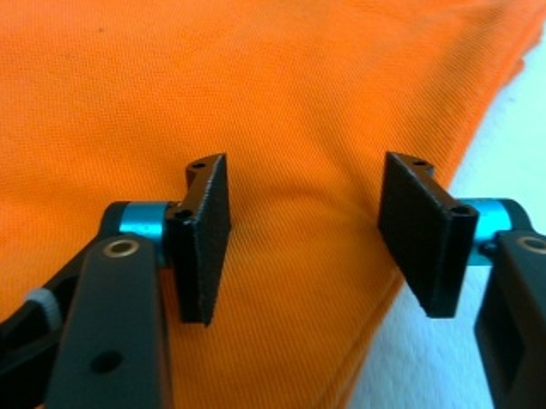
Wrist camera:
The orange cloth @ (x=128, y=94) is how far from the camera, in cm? Estimated at 12.2cm.
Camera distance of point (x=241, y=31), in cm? About 14.5cm.
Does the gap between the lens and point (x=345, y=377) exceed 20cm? No.
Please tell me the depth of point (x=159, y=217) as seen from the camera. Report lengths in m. Roughly 0.076m from the viewpoint.
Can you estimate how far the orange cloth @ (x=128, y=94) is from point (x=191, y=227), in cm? Roughly 7.3cm.
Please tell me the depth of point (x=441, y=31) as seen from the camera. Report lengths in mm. Its depth is about 130mm.
